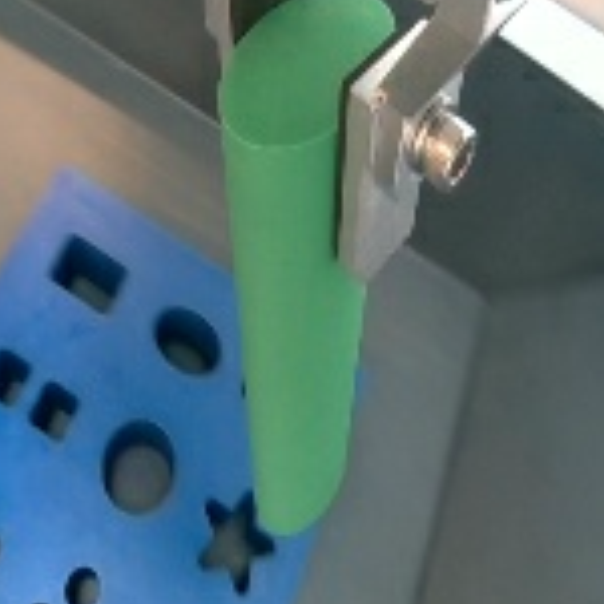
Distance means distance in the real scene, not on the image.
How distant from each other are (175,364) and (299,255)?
0.311m

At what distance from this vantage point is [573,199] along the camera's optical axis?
0.440m

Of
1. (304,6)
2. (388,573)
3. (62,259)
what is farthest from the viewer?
(388,573)

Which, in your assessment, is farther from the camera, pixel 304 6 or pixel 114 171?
pixel 114 171

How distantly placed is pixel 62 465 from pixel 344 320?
25.7cm

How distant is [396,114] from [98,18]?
0.445 metres

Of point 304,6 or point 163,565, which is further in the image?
point 163,565

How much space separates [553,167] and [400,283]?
0.131 m

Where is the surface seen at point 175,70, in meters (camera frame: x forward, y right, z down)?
(0.496, -0.101, -0.138)

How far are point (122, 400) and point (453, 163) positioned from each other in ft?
0.993

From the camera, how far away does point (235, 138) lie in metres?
0.122

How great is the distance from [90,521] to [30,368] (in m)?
0.080

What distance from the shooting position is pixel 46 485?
353mm

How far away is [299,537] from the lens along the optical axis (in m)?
0.376

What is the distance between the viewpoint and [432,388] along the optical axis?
0.483 m

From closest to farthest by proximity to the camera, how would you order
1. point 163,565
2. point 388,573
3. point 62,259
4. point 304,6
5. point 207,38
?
point 304,6 → point 163,565 → point 62,259 → point 388,573 → point 207,38

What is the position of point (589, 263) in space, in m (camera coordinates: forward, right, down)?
(0.464, 0.211, -0.021)

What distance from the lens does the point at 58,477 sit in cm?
35.6

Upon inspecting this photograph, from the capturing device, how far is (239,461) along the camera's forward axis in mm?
383

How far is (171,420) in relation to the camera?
0.381m

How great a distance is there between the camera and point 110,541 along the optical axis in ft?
1.156

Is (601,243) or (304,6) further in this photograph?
(601,243)

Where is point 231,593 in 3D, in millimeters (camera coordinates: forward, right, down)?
(359, -41, 126)
